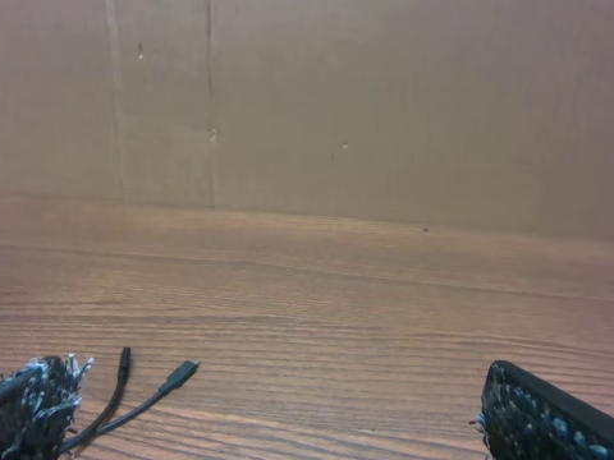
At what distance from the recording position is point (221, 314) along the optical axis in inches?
16.07

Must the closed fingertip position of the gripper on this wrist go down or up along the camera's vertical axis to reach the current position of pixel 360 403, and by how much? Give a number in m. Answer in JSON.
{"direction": "down", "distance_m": 0.099}

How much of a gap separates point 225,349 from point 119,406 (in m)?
0.096

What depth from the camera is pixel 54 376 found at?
8.3cm

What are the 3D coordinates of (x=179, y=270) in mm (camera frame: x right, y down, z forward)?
(-149, 47, 477)

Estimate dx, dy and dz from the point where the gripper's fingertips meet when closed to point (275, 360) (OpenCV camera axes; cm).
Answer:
(-2.2, 7.9, 26.2)

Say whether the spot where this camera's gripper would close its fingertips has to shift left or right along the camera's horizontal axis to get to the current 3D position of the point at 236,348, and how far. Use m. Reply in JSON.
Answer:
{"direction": "left", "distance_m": 0.058}

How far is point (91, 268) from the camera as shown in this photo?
1.535 ft

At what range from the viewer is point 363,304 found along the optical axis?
0.439 metres

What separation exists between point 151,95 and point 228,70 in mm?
119

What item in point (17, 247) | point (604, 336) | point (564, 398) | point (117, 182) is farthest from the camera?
point (117, 182)

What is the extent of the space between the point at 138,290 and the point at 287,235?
21.3 cm

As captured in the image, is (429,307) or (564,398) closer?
(564,398)

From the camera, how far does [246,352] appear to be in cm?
36.4

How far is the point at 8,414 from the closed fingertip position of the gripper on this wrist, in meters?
0.053

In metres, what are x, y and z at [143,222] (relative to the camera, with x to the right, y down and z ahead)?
(-0.235, -0.010, 0.585)

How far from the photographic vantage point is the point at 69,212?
0.602 m

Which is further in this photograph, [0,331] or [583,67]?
[583,67]

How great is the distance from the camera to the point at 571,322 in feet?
1.419

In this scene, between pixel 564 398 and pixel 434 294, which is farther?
pixel 434 294

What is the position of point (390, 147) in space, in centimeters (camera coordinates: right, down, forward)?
(11.7, -11.6, 59.2)

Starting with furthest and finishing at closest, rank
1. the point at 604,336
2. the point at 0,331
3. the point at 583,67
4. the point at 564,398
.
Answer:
the point at 583,67 > the point at 604,336 > the point at 0,331 > the point at 564,398

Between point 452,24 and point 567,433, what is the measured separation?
55.6cm

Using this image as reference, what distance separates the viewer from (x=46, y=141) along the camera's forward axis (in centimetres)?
61.7

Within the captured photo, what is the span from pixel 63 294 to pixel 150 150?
0.272 m

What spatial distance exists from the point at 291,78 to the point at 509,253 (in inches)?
14.70

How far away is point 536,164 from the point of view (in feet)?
1.936
